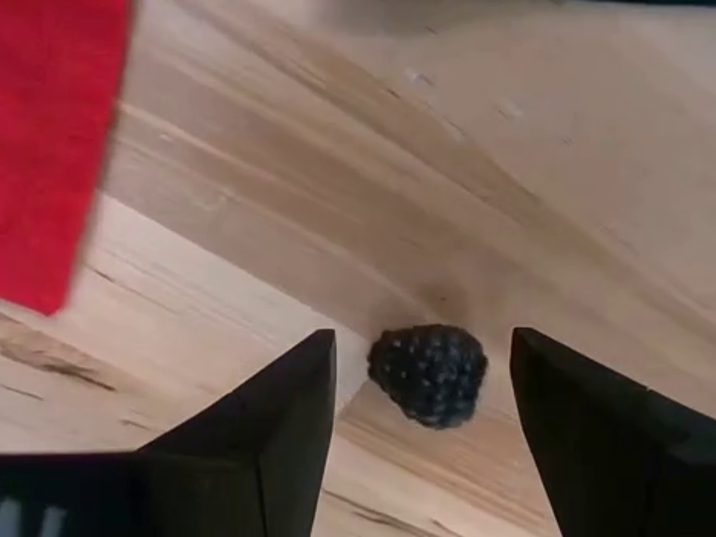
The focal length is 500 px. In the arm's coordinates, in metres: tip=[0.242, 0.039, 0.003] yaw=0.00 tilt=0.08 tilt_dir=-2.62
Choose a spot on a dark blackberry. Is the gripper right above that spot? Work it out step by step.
Dark blackberry: at (429, 377)
Going straight down, the gripper lands at: (431, 333)
Offset right in the picture ≈ 0.000 m
Offset up in the picture ≈ -0.009 m
Picture right, in the arm's axes = (cos(yaw), sin(yaw)) = (cos(0.00), sin(0.00)) = (1.000, 0.000)
Picture up, in the arm's axes = (-sin(yaw), cos(yaw)) = (0.000, 1.000)
Move = offset right × picture right + offset up × picture up = 0.000 × (1.000, 0.000) + (-0.009) × (0.000, 1.000) = (0.000, -0.009) m
Target = tip + move = (0.242, 0.039) + (0.000, -0.009) = (0.242, 0.030) m
Length of the move = √(0.000² + (-0.009)²) = 0.009 m
Lined up (within 0.02 m)? 0.009 < 0.02, so yes
